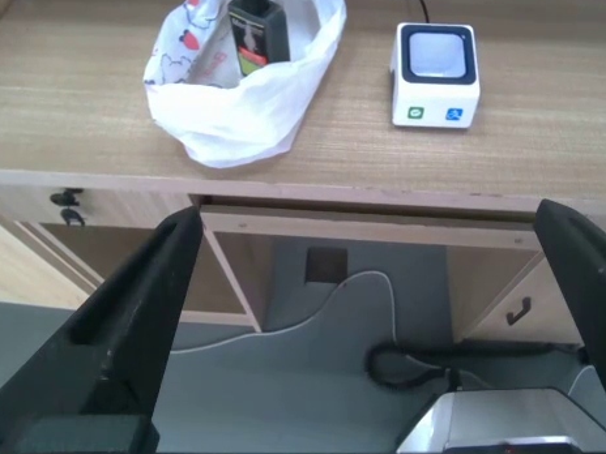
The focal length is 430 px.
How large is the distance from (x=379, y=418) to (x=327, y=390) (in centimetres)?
14.0

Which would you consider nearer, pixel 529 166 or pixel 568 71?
pixel 529 166

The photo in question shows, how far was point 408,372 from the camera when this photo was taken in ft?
3.488

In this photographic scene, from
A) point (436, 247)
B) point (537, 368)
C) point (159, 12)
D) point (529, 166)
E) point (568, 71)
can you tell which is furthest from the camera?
point (436, 247)

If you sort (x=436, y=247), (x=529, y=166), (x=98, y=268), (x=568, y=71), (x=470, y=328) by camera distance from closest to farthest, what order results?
(x=529, y=166)
(x=568, y=71)
(x=98, y=268)
(x=470, y=328)
(x=436, y=247)

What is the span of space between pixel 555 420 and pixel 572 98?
0.610 metres

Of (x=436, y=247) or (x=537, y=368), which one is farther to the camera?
(x=436, y=247)

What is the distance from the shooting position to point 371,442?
38.78 inches

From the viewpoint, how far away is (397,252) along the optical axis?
1.231 m

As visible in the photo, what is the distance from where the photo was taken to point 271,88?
1.448 ft

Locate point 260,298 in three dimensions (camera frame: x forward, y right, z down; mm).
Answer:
(1069, -105, 178)

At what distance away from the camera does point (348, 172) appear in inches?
19.33

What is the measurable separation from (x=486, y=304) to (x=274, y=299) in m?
0.556

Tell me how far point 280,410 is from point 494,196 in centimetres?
78.3

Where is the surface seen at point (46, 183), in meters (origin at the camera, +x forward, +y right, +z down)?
(0.521, -0.303, -0.051)

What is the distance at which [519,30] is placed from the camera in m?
0.618

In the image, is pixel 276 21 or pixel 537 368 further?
pixel 537 368

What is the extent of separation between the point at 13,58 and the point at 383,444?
1.019m

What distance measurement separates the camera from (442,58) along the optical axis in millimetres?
496

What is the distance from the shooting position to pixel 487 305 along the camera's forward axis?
2.770 feet

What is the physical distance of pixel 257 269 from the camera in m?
1.006

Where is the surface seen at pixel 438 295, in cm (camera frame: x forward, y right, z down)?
(116.1, 37.2, 19.0)

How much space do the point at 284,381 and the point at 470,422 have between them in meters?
0.458
